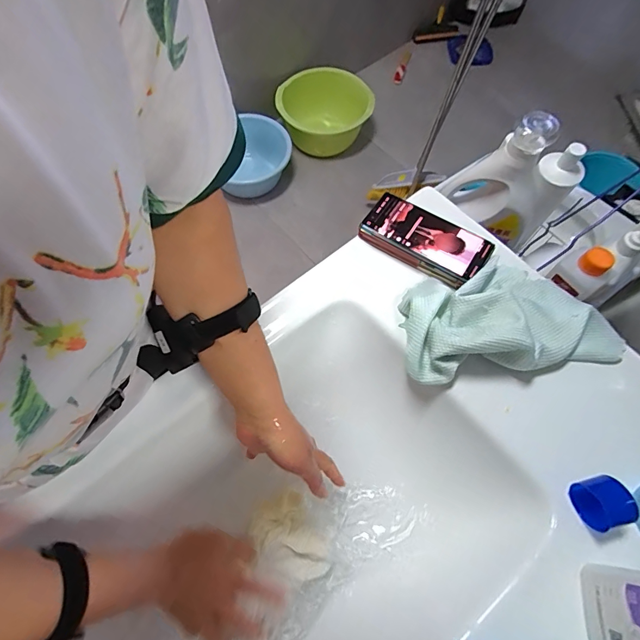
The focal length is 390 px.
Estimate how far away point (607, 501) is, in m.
0.374
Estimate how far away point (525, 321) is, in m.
0.427
